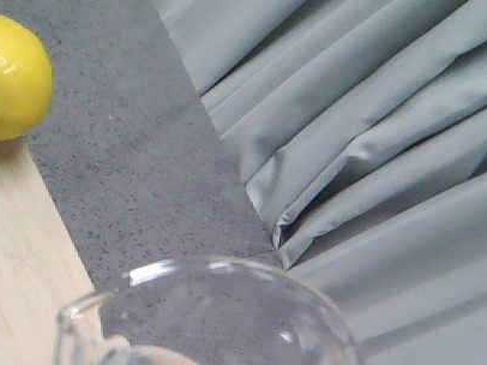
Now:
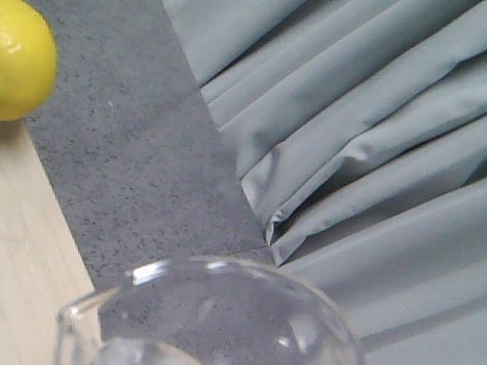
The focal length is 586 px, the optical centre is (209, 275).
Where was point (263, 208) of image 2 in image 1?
[269, 212]
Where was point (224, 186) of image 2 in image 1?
[229, 193]
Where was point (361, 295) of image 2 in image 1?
[372, 295]
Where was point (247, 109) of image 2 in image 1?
[248, 115]
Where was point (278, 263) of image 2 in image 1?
[287, 266]
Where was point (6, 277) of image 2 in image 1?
[12, 293]
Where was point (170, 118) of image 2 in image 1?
[172, 128]
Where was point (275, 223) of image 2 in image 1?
[281, 227]
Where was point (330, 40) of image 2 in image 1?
[327, 41]
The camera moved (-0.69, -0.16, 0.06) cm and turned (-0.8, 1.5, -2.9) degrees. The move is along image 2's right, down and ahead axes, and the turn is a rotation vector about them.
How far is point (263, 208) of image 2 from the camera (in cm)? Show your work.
In image 1: (269, 212)
Lens distortion: small
Without the rotation = (269, 212) rotated by (0.8, -1.5, 2.9) degrees = (257, 207)
Parallax in x = 257 - 263 = -6 px, too small to triangulate
Depth: about 67.4 cm
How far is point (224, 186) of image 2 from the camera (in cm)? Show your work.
In image 1: (229, 193)
Lens distortion: small
Without the rotation = (229, 193) rotated by (0.8, -1.5, 2.9) degrees = (218, 185)
Parallax in x = 218 - 224 = -6 px, too small to triangulate
Depth: about 64.6 cm
